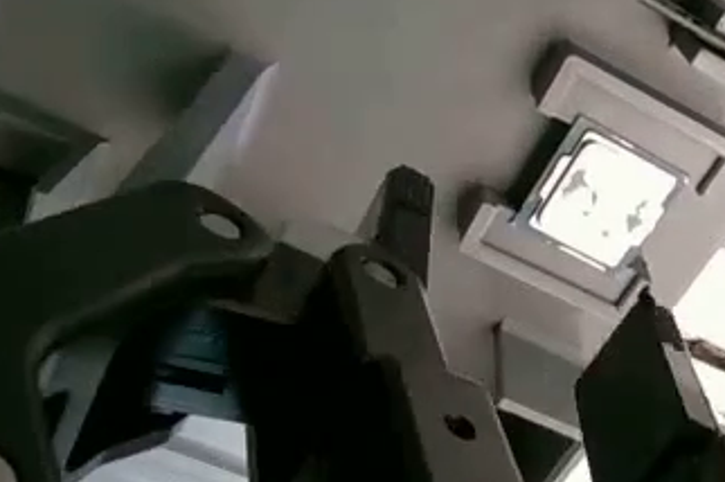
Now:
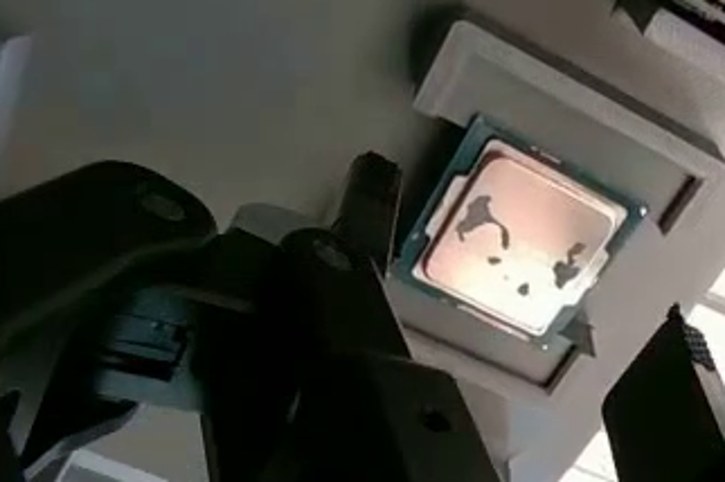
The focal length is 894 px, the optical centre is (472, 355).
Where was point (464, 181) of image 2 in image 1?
[568, 159]
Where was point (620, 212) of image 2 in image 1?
[672, 180]
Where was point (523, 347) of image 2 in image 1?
[601, 276]
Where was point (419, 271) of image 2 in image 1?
[534, 221]
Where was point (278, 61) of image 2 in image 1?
[444, 81]
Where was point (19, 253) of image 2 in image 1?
on the gripper
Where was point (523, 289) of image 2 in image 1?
[605, 233]
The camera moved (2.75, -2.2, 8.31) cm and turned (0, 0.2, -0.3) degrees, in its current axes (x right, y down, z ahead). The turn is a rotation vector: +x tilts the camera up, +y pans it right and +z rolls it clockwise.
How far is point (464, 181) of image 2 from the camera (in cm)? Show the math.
Match in image 1: (568, 159)
Lens distortion: small
Corrected for the turn = (568, 159) rotated by (0, -0.2, 0.3) degrees = (566, 160)
Parallax in x = 566 − 464 = 102 px
Pixels from centre = 566 − 472 = 94 px
Depth = (focal length × move right − pixels from centre × move ahead) / parallax = (894 × 2.75 − 94 × 8.31) / 102 = (2458.5 − 781.14) / 102 = 1677.36 / 102 = 16.4 cm
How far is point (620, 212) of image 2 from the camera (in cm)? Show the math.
Match in image 1: (672, 180)
Lens distortion: small
Corrected for the turn = (672, 180) rotated by (0, -0.2, 0.3) degrees = (670, 181)
Parallax in x = 670 − 620 = 50 px
Pixels from centre = 670 − 472 = 198 px
Depth = (focal length × move right − pixels from centre × move ahead) / parallax = (894 × 2.75 − 198 × 8.31) / 50 = (2458.5 − 1645.38) / 50 = 813.12 / 50 = 16.3 cm
